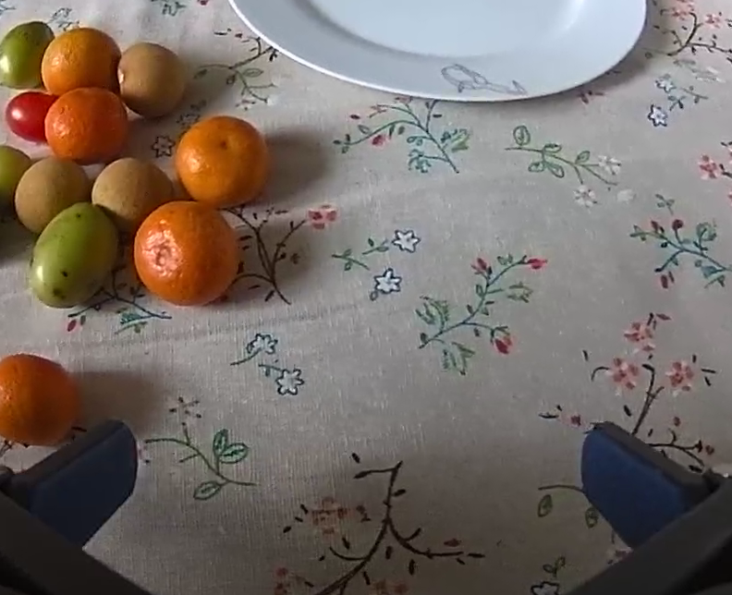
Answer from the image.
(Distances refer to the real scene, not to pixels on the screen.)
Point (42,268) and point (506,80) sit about 18 centimeters from each other.
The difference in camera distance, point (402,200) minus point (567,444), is 5 centimeters.
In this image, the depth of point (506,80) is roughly 26 centimeters.
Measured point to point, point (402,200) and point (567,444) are 10 centimeters apart.
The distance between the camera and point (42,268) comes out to 20 centimeters.
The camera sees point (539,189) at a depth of 25 centimeters.
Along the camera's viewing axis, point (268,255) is 23 centimeters out.
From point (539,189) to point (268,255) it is 10 centimeters.
